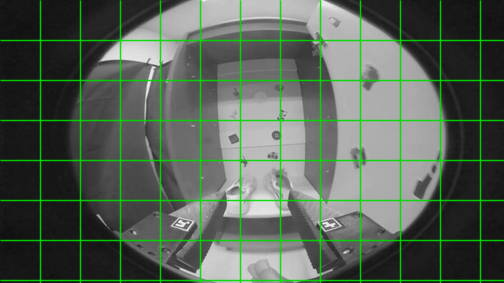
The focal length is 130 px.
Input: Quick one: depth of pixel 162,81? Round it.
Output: 63cm
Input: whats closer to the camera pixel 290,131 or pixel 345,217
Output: Pixel 345,217
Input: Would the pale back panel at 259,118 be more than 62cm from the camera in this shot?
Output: No
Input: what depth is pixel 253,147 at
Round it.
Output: 51cm
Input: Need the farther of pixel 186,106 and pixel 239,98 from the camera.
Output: Pixel 239,98
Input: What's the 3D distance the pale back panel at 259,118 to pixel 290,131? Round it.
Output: 14cm
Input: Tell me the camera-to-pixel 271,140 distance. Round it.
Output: 50cm
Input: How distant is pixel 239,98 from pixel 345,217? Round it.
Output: 53cm
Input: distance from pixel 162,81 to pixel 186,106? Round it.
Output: 76cm
